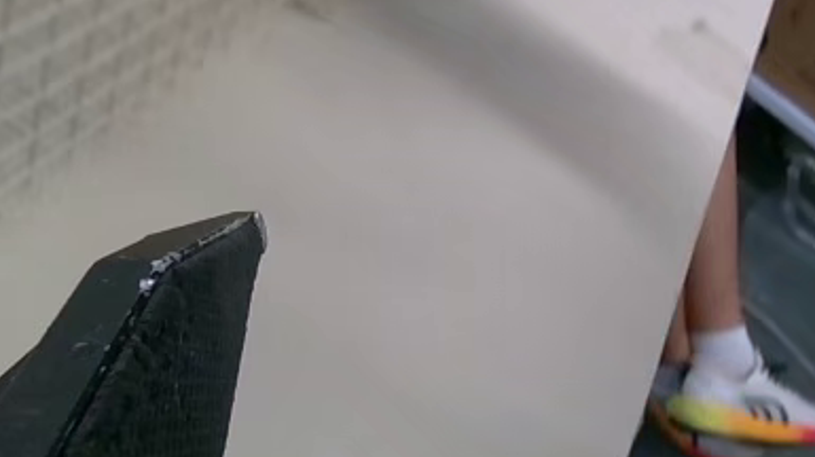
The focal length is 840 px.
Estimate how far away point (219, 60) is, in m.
0.298
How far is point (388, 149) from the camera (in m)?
0.311
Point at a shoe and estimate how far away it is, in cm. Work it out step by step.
Location: (758, 411)
Endpoints: (751, 440), (764, 365)
Size in the image = √((764 − 751)² + (440 − 365)²) = 76 px
True size ≈ 10.6 cm
Distance from the camera = focal length × true size / size in the image = 840 × 10.6 / 76 = 117.2 cm
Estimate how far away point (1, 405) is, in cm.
6.1
